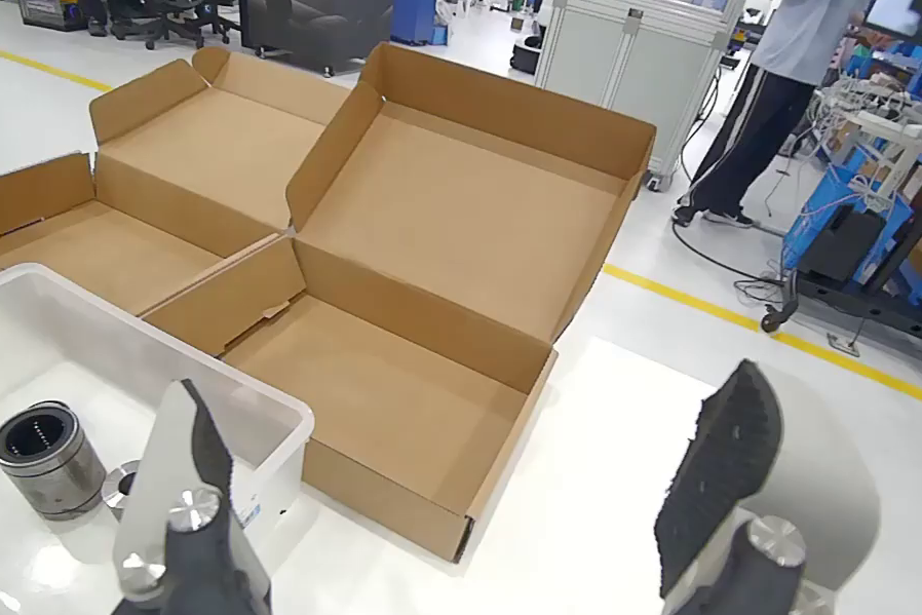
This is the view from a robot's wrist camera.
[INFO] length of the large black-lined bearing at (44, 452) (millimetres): 81
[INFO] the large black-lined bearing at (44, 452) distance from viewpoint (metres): 0.304
